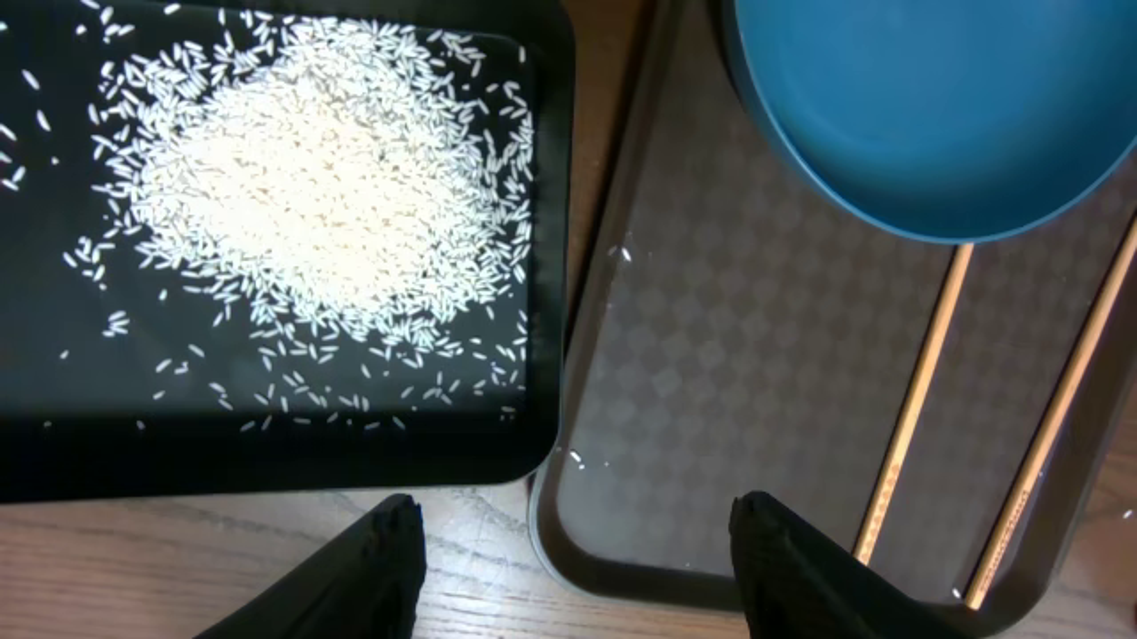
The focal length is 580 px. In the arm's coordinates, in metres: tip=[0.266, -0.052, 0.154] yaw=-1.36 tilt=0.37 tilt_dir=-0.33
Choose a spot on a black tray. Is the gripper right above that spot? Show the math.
Black tray: pixel (89, 455)
Going straight down, the gripper lands at: (498, 345)
Offset right in the image ≈ -0.161 m
Offset up in the image ≈ -0.039 m
Image right, in the arm's axes = (cos(yaw), sin(yaw)) = (cos(-1.36), sin(-1.36)) = (0.209, -0.978)
Image up, in the arm's axes = (-sin(yaw), cos(yaw)) = (0.978, 0.209)
Move = offset right × image right + offset up × image up = -0.161 × (0.209, -0.978) + (-0.039) × (0.978, 0.209) = (-0.072, 0.149) m
Goal = tip + move = (0.266, -0.052) + (-0.072, 0.149) = (0.194, 0.097) m
Distance to move = √((-0.072)² + 0.149²) = 0.165 m
Lined up (within 0.02 m)? 0.165 ≥ 0.02, so no
